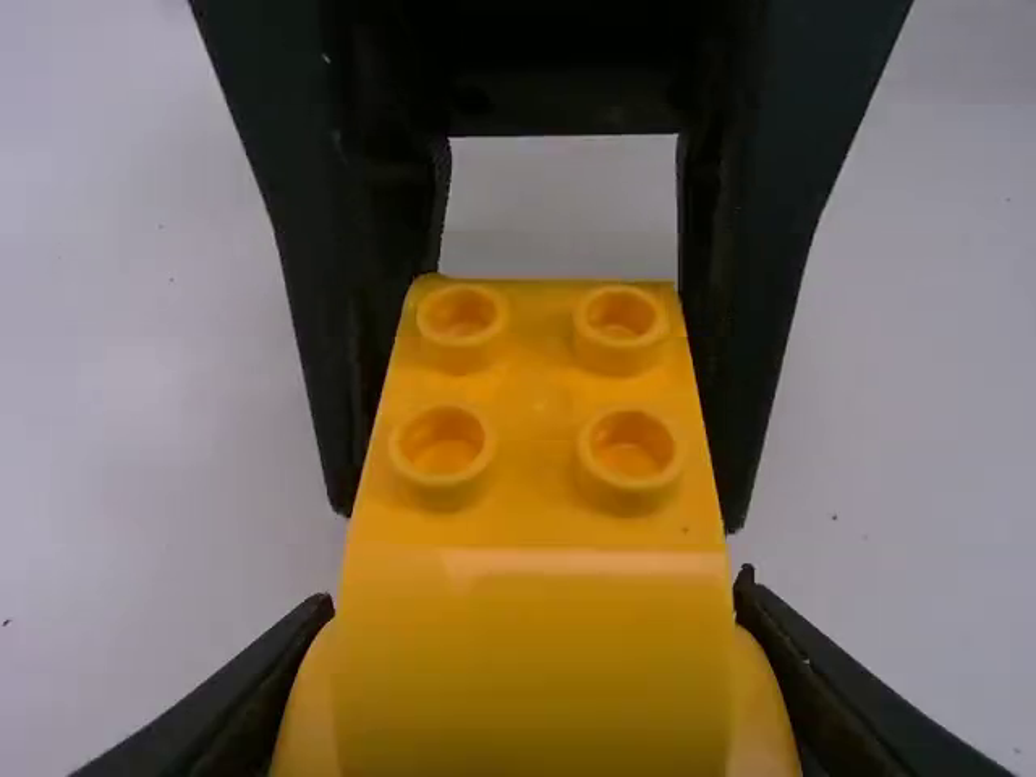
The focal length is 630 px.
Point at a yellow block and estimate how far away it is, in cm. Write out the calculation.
Location: (534, 622)
Endpoints: (350, 526), (721, 526)
Size in the image = 721 - 350 = 371 px
Physical size ≈ 3.4 cm
Distance from the camera = focal length · physical size / size in the image = 630 · 3.4 / 371 = 5.8 cm
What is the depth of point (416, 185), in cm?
9.7
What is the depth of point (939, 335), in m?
0.154
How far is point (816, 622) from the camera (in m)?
0.107
